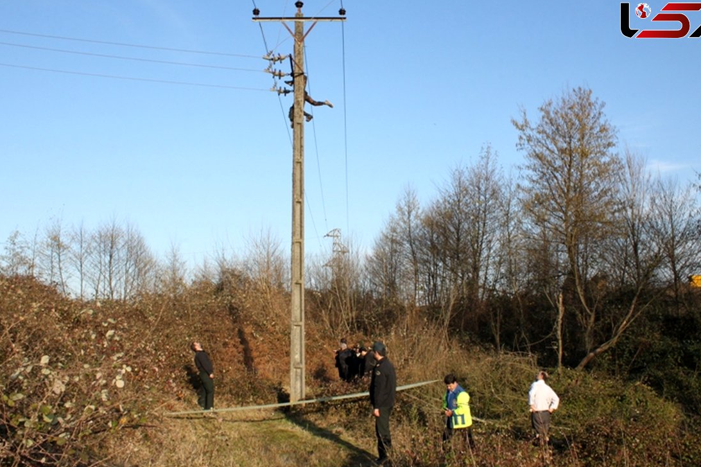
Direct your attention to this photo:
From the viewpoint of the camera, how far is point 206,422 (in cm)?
1428

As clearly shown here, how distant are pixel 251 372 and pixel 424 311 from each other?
16228mm

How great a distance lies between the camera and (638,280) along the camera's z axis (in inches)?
1077

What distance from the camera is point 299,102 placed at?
1673cm

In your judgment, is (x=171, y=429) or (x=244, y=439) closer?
(x=171, y=429)

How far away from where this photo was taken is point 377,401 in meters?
11.6

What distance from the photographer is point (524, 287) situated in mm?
32379

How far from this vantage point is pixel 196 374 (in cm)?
1998

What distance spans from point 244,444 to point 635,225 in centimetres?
2057

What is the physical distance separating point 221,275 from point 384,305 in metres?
8.82

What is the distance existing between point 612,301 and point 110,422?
2420 centimetres

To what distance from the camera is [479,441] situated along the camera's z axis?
29.6 feet

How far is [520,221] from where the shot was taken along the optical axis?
3257cm

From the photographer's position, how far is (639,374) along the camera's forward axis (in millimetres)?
24010

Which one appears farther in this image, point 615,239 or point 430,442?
point 615,239

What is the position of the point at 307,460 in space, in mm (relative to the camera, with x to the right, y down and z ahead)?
(-751, 4000, 11944)

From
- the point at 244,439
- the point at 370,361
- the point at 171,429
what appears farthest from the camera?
the point at 370,361

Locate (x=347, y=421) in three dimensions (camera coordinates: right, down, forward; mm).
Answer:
(-67, 4333, 15651)

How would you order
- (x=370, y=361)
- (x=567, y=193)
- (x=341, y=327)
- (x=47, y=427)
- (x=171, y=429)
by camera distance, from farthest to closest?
1. (x=341, y=327)
2. (x=567, y=193)
3. (x=370, y=361)
4. (x=171, y=429)
5. (x=47, y=427)

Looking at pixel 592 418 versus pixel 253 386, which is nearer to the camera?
pixel 592 418

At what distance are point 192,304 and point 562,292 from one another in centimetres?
1535

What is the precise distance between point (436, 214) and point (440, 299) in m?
4.81

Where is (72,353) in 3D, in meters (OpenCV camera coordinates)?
(-4.25, 1.83, 10.34)
